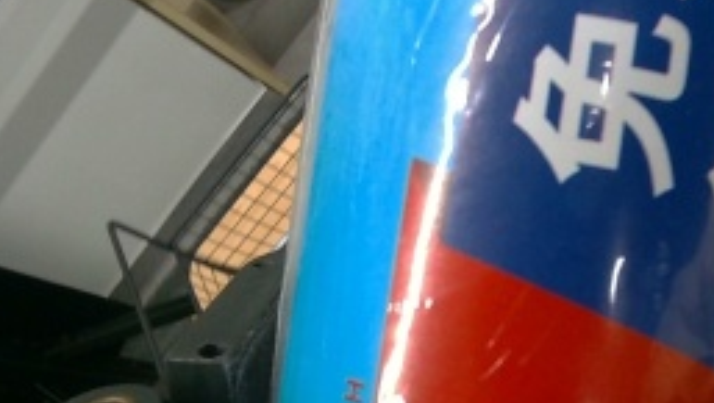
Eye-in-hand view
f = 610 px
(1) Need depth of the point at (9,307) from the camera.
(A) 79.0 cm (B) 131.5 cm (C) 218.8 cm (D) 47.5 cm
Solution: B
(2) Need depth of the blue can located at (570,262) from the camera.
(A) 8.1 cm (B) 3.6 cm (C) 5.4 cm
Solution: C
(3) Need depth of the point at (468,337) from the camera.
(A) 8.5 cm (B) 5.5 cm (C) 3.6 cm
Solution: B
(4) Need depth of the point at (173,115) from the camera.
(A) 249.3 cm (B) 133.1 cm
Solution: B
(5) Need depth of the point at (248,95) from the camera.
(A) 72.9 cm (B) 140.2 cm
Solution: B
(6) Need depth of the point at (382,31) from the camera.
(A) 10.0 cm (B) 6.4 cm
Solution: B
